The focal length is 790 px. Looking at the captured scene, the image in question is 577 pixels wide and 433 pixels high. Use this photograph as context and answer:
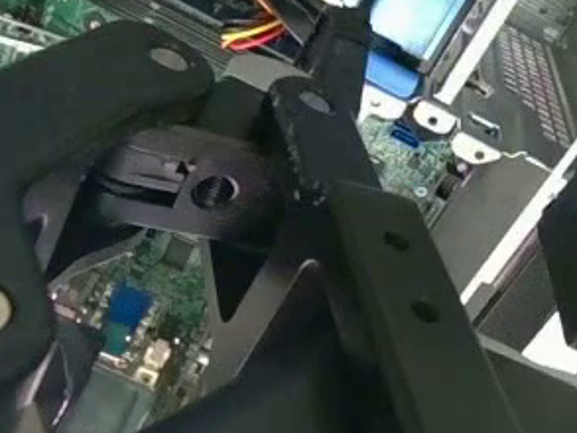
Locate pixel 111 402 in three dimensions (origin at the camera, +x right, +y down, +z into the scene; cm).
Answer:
(-9.2, 9.8, 44.2)

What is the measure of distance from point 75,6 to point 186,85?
0.31 m

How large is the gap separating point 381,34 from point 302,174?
0.14m

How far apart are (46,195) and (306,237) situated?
0.093 feet

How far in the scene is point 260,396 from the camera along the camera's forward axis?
72 millimetres

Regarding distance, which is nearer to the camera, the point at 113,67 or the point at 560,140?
the point at 113,67

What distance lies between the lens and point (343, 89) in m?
0.13

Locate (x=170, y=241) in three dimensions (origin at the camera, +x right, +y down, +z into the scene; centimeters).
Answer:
(-6.3, 1.3, 45.0)

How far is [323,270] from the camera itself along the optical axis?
0.09 m

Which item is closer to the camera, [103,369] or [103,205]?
[103,205]

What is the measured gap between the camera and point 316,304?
9.1cm

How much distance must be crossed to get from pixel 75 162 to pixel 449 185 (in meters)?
0.32

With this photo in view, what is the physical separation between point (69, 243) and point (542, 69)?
0.26 metres

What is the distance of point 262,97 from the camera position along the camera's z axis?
0.11m

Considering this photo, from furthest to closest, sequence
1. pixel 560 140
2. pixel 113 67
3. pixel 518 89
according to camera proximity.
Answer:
pixel 518 89 → pixel 560 140 → pixel 113 67

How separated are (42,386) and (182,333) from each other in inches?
16.16

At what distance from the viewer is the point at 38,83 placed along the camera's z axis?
0.300 feet

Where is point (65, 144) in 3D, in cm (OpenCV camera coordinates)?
(-2.3, -0.8, 8.6)

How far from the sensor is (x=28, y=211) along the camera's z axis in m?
0.08

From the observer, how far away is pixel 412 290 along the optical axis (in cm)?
7.9

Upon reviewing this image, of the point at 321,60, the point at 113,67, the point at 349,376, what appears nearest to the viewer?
the point at 349,376

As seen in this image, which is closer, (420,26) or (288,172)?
(288,172)

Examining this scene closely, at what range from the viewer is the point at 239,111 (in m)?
0.11
